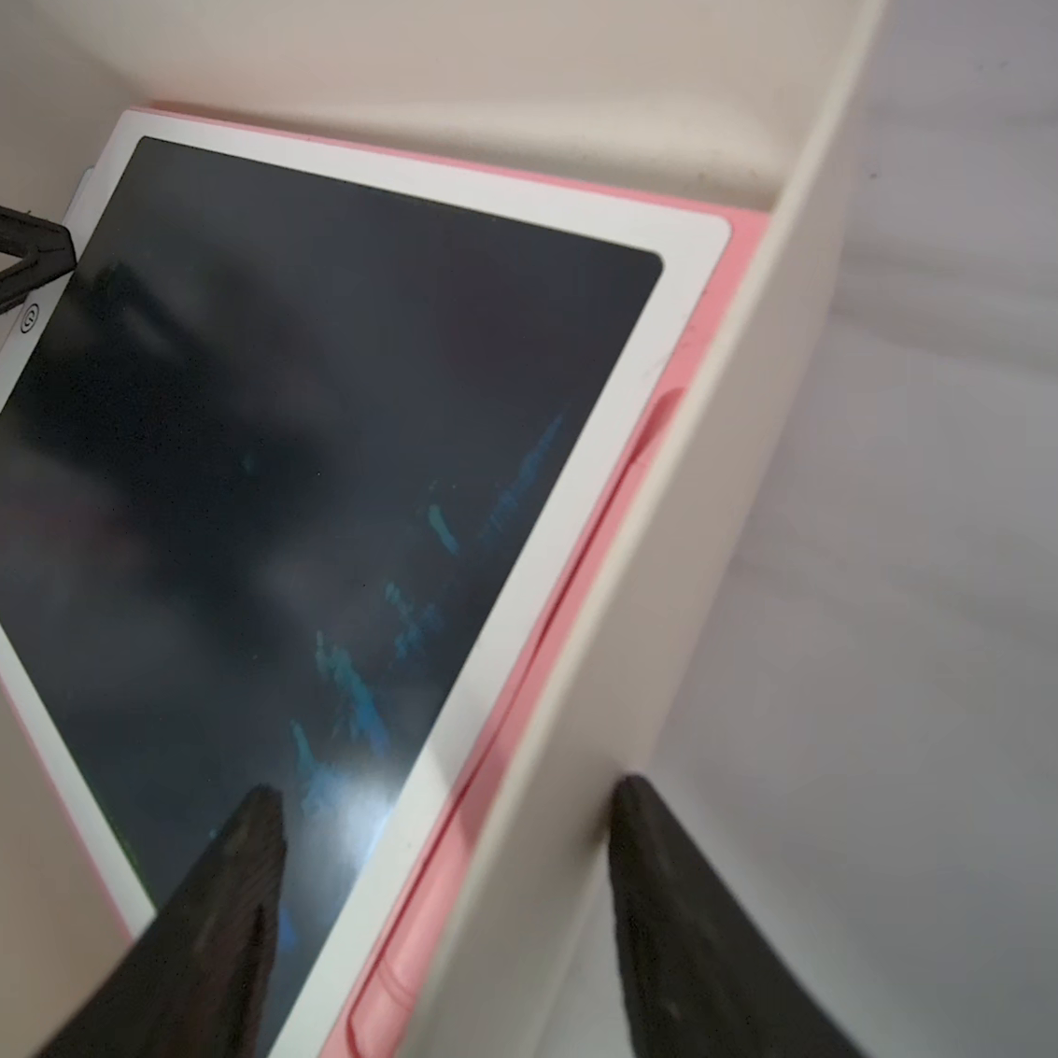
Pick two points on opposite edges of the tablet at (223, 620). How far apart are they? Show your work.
Real size ≈ 18.8 cm
Opposite edges: (102, 881), (439, 160)
Size in the image = √((439 - 102)² + (881 - 160)²) = 796 px
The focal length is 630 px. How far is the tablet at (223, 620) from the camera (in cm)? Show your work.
Depth = focal length × real size / size in the image = 630 × 18.8 / 796 = 14.9 cm
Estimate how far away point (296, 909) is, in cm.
12.7
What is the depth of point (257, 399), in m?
0.167
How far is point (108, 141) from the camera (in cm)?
26.4
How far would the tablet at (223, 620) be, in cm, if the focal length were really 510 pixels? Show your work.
Depth = focal length × real size / size in the image = 510 × 18.8 / 796 = 12.0 cm
